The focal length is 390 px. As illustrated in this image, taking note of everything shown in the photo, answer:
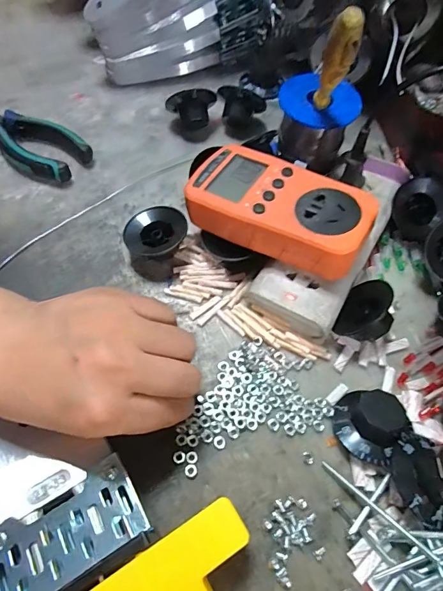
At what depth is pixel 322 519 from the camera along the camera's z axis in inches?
8.87

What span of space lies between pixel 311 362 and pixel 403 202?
0.15 meters

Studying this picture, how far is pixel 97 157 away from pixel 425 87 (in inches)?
12.32

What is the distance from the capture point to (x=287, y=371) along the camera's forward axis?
0.872 feet

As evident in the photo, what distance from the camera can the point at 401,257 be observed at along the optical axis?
1.025 ft

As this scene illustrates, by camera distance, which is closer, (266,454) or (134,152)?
(266,454)

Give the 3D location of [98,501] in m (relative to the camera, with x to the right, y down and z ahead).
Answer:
(-0.065, 0.109, 0.204)

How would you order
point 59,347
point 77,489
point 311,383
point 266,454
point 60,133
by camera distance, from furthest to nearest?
point 60,133 > point 311,383 > point 266,454 > point 77,489 > point 59,347

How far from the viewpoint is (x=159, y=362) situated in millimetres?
193

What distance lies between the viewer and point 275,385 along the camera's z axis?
25.9 centimetres

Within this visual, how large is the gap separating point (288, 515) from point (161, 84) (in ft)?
1.35

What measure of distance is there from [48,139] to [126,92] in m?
0.10

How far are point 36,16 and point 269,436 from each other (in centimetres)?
54.5

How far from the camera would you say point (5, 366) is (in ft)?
0.62

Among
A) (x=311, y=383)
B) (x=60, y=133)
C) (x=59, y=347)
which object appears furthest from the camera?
(x=60, y=133)

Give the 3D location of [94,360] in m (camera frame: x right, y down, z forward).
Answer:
(-0.057, 0.029, 0.175)

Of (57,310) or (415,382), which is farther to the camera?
(415,382)

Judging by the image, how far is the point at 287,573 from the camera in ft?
0.69

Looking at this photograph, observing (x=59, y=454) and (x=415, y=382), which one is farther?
(x=415, y=382)

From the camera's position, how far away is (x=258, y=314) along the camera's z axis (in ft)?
0.93

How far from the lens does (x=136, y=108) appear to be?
396mm

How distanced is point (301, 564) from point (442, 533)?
7.7cm

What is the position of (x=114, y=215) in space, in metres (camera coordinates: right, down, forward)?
(-0.090, -0.068, 0.327)
